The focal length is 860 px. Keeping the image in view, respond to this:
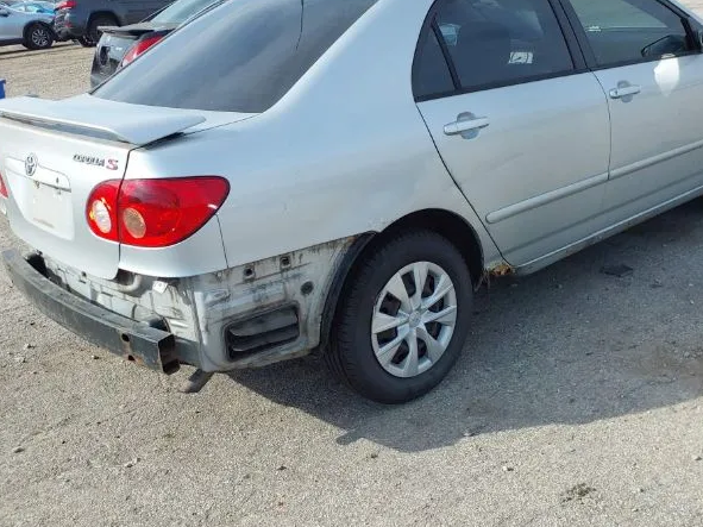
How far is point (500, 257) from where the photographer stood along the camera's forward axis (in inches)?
157

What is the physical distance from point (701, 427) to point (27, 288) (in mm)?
2811

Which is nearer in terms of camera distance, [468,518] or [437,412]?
[468,518]

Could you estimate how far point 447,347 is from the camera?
12.4 ft

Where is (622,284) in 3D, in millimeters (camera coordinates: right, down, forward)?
(1489, 118, 4678)

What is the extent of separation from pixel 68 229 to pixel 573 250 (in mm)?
2434

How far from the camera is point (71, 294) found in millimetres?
3583

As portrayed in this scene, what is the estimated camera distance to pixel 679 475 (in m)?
3.04

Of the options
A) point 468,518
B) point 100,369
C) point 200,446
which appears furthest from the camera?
point 100,369

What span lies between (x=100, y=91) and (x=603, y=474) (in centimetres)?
285

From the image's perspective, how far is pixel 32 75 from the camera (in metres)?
17.7

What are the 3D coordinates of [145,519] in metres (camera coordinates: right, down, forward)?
(-0.73, 0.91, 3.13)

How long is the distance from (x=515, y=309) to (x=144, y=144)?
2296 mm

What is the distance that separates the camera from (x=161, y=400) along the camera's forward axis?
3.94m

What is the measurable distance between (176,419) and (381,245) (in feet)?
3.88

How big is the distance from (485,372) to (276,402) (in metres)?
0.95

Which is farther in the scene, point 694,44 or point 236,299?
point 694,44

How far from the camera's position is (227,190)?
3.00 m

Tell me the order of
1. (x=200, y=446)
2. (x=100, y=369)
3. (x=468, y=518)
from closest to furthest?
(x=468, y=518)
(x=200, y=446)
(x=100, y=369)

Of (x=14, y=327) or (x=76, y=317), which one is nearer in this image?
(x=76, y=317)

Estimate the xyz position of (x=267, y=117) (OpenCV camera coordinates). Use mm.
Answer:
(-314, -546, 3234)

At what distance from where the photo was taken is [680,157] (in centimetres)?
476

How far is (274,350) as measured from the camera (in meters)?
3.26
